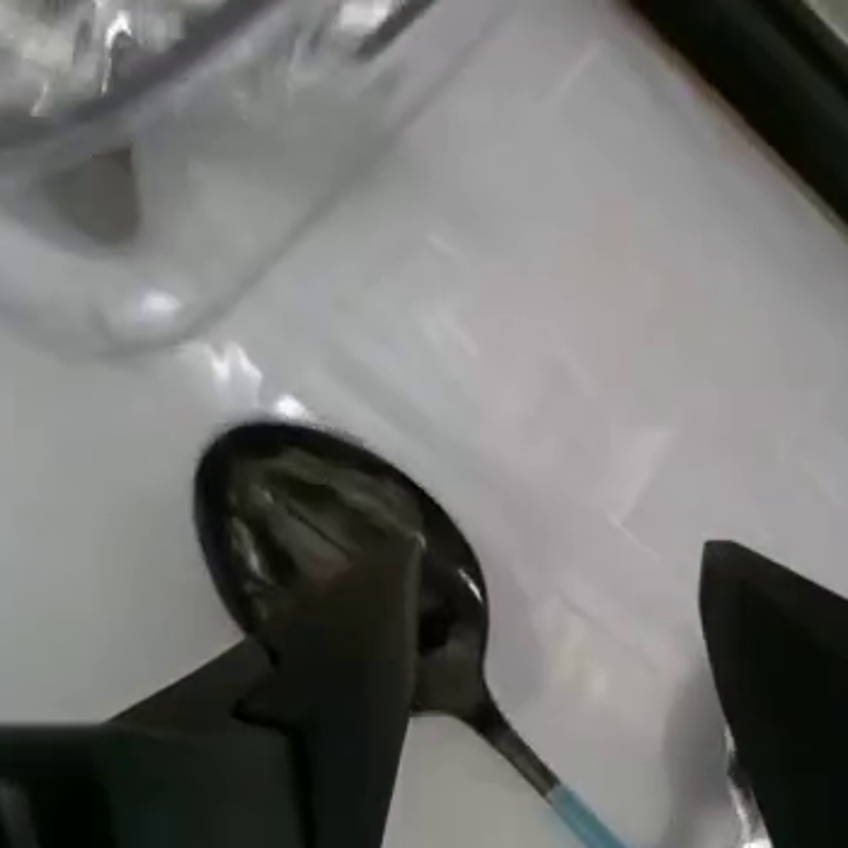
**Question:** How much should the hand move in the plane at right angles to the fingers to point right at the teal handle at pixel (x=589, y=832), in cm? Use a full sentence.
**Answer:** The in-plane displacement between the gripper axis and the teal handle at pixel (x=589, y=832) amounts to 1.1 cm to the right and 8.0 cm down.

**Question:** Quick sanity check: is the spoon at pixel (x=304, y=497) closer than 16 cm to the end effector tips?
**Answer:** yes

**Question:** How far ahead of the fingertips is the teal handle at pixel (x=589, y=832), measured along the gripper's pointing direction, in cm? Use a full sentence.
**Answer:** Looking down the gripper's axis, the fingertips are behind the teal handle at pixel (x=589, y=832) by 3.0 cm.

